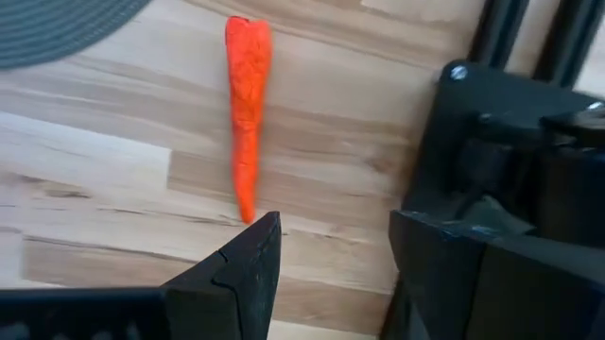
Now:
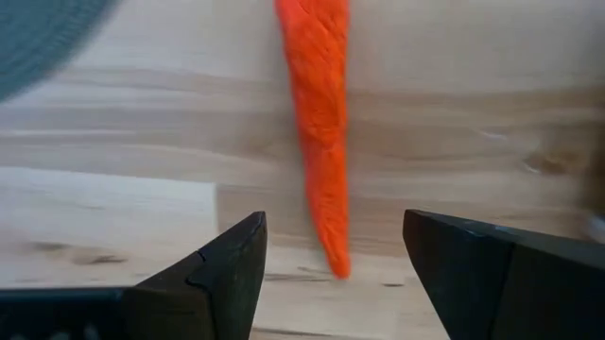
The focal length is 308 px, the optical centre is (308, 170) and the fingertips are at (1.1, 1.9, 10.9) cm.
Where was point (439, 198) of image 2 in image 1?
[313, 177]
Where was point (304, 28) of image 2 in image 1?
[241, 64]
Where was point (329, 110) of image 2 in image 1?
[250, 112]
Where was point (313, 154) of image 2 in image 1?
[238, 138]
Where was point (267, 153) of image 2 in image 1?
[209, 134]
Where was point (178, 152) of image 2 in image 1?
[149, 124]
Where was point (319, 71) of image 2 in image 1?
[247, 88]
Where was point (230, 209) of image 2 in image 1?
[178, 167]
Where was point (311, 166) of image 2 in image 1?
[236, 146]
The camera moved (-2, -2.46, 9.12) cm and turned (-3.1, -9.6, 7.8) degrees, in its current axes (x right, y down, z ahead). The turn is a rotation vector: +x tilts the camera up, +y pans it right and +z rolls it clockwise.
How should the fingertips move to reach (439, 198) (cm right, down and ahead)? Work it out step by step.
Same point in image 1: (313, 177)
Lens distortion: small
Corrected for the turn = (313, 177) rotated by (3.1, 9.6, -7.8) degrees = (365, 156)
Parallax in x = 365 - 439 = -74 px
Pixels from centre = 365 - 308 = 57 px
Depth = (focal length * move right - pixels from centre * move ahead) / parallax = (308 * (-2) - 57 * 9.12) / (-74) = (-616 - 519.84) / (-74) = -1135.84 / (-74) = 15.3 cm
Right of the camera = (x - centre x) * depth / focal length = (439 - 308) * 15.3 / 308 = 6.5 cm
Down from the camera = (y - centre y) * depth / focal length = (198 - 170) * 15.3 / 308 = 1.4 cm
From the fingertips = (right, down, depth) - fingertips = (6.5, 1.4, 15.3) - (1.1, 1.9, 10.9) = (5.4, -0.5, 4.4) cm
Between the fingers? no
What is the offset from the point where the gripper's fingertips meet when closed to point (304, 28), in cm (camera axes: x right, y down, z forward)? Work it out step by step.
Same point in image 1: (241, 64)
Lens distortion: small
Corrected for the turn = (241, 64) rotated by (3.1, 9.6, -7.8) degrees = (278, 55)
Parallax in y = 55 - 28 = 27 px
Pixels from centre = 55 - 170 = -115 px
Depth = (focal length * move down - pixels from centre * move ahead) / parallax = (308 * (-2.46) - (-115) * 9.12) / 27 = (-757.68 - (-1048.8)) / 27 = 291.12 / 27 = 10.8 cm
Right of the camera = (x - centre x) * depth / focal length = (304 - 308) * 10.8 / 308 = -0.1 cm
Down from the camera = (y - centre y) * depth / focal length = (28 - 170) * 10.8 / 308 = -5.0 cm
From the fingertips = (right, down, depth) - fingertips = (-0.1, -5.0, 10.8) - (1.1, 1.9, 10.9) = (-1.2, -6.9, -0.1) cm
Between the fingers? no
